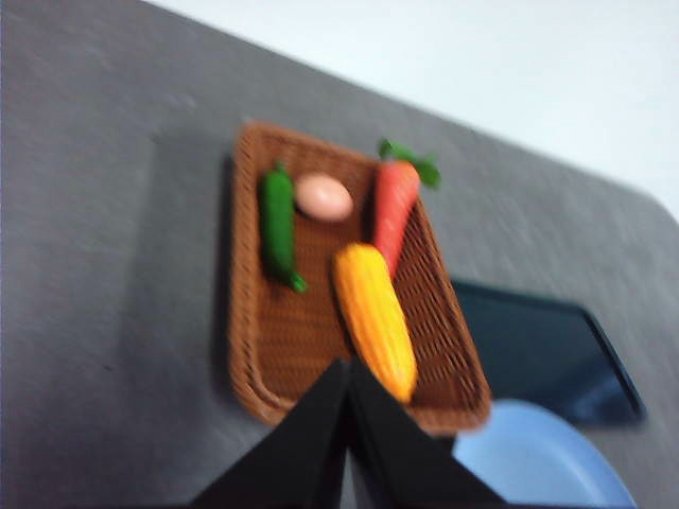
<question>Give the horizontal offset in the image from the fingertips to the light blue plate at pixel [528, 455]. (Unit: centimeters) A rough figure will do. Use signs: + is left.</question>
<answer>-16</answer>
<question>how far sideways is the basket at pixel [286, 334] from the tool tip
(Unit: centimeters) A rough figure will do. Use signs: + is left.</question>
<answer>+5</answer>
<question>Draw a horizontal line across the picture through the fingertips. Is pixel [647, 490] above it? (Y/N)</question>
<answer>N.</answer>
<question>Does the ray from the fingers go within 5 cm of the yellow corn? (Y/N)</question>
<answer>N.</answer>
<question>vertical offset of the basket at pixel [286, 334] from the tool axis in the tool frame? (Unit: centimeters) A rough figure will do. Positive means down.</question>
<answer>+12</answer>
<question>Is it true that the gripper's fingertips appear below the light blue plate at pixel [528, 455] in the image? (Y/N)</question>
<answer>N.</answer>
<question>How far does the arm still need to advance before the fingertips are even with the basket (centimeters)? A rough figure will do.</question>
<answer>23</answer>
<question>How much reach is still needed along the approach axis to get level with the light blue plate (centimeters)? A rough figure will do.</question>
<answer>23</answer>
